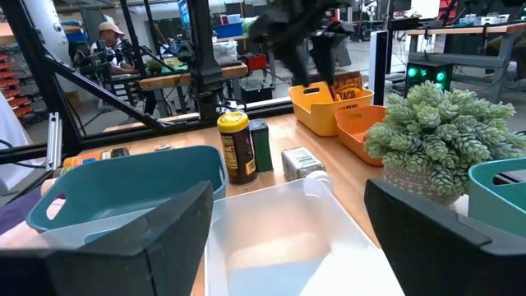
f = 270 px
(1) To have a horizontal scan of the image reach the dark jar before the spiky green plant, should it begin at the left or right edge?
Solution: Left.
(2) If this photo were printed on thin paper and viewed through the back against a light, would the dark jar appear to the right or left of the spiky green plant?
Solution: Right.
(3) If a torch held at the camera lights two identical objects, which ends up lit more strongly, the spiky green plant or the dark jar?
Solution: The spiky green plant.
